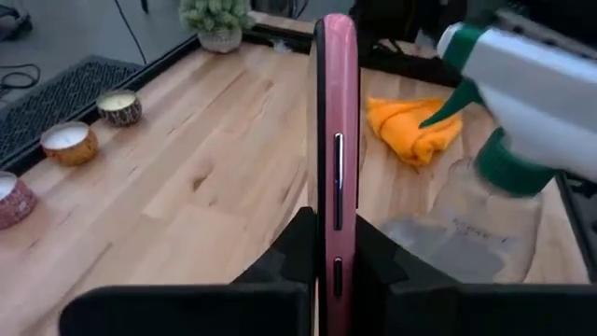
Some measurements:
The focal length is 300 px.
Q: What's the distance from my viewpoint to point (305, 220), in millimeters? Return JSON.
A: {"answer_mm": 93}
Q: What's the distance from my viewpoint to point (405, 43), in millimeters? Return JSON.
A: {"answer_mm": 770}
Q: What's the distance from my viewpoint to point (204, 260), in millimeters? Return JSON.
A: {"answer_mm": 343}
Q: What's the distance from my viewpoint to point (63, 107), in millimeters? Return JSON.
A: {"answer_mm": 737}
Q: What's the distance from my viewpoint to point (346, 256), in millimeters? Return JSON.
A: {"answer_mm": 74}
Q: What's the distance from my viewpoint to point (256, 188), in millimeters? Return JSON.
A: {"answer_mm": 423}
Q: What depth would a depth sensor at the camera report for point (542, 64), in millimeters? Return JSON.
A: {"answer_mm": 150}
